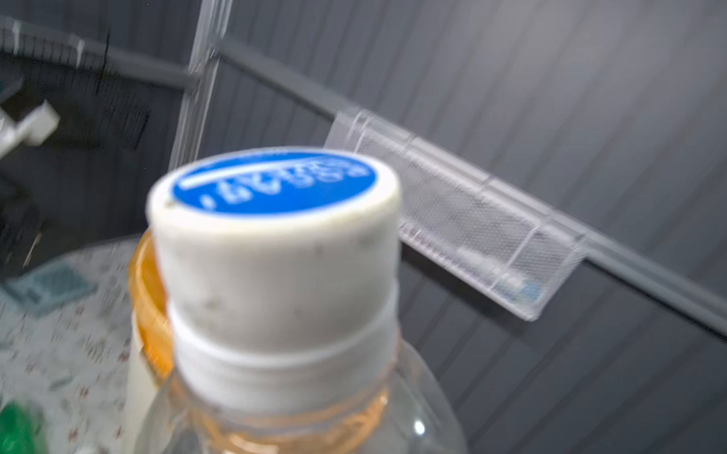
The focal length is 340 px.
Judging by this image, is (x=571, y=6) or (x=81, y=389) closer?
(x=81, y=389)

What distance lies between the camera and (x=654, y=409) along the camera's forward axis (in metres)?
0.566

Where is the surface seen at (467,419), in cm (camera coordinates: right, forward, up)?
(19.3, 68.0, -34.6)

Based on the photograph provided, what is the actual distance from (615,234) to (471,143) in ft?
0.763

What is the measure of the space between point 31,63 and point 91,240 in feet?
1.280

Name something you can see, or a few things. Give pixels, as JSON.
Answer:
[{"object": "bottle", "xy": [276, 268]}]

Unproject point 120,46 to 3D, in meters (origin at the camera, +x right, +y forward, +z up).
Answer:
(-0.469, 0.615, 0.327)

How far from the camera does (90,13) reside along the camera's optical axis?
54.9 centimetres

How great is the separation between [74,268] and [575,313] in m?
0.910

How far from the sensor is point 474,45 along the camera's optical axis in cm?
58.3

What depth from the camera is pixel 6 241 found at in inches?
9.75

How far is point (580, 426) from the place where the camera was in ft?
1.991

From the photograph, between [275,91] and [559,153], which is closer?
[559,153]

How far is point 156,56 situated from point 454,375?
85.9 centimetres

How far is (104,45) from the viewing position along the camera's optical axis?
58.1 centimetres

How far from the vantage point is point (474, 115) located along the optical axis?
59.8 cm

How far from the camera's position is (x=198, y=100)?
80.2cm

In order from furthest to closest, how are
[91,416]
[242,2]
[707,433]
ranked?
[242,2], [707,433], [91,416]
